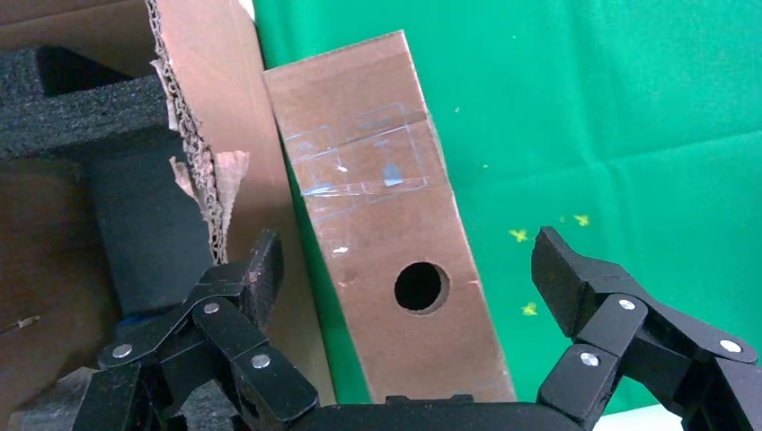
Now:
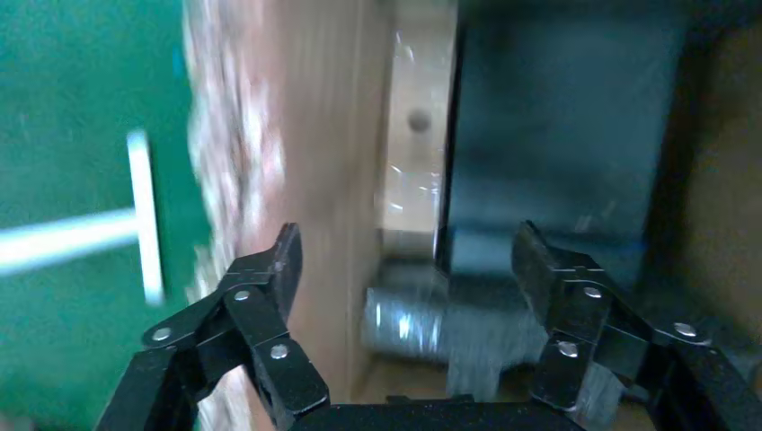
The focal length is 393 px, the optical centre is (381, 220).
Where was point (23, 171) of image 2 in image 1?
out of view
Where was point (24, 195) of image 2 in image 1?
out of view
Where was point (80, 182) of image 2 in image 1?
out of view
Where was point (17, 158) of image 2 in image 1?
out of view
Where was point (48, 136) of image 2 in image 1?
out of view
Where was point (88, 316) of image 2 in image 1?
out of view
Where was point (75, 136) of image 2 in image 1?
out of view
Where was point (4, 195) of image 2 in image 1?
out of view
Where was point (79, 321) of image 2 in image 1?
out of view
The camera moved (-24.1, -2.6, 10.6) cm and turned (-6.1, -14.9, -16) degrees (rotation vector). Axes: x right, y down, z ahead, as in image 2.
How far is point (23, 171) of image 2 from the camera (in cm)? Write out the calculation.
Match in image 1: out of view, so can't triangulate
Depth by eye ≈ 45.7 cm
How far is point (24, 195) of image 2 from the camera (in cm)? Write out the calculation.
Match in image 1: out of view, so can't triangulate
Depth by eye ≈ 46.6 cm
